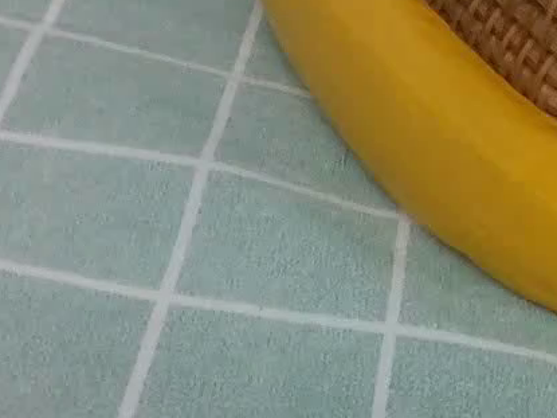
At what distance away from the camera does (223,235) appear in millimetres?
293

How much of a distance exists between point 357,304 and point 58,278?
65 millimetres

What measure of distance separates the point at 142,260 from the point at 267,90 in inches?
2.96

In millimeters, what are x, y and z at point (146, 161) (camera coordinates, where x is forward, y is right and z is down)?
(310, -31, -11)

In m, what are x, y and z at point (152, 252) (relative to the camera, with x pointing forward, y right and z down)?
(0.286, -0.028, 0.010)

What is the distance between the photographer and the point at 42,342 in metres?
0.262

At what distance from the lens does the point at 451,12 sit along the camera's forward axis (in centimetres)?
33.3

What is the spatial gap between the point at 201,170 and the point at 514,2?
8.8 cm

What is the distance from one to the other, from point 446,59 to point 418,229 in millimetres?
45

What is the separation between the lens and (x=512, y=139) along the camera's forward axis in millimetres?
264

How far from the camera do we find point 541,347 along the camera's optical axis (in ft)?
0.917

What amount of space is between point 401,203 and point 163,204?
0.185ft

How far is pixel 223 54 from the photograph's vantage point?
0.347 m

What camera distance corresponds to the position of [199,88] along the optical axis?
1.100 ft

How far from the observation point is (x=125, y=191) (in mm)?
301

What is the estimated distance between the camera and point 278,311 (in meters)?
0.277

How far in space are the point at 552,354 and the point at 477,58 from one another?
7.3 cm

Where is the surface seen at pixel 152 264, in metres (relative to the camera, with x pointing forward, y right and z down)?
(0.283, -0.028, 0.013)
